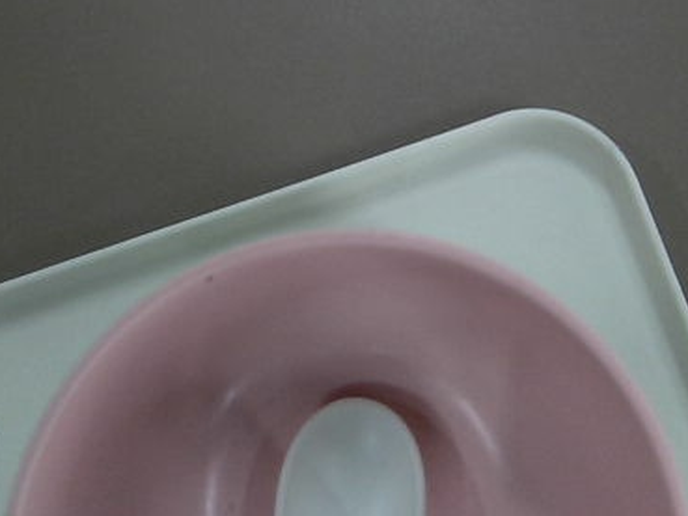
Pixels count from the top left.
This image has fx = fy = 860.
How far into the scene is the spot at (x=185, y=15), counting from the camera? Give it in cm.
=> It's about 29.2cm away.
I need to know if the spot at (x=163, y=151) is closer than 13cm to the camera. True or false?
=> false
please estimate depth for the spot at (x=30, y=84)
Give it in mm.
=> Estimated at 290mm.
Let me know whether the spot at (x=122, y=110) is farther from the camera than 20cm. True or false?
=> true
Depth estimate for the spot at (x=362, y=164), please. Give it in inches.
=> I'd estimate 10.9in.
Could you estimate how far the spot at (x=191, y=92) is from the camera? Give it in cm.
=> That's 28.9cm.
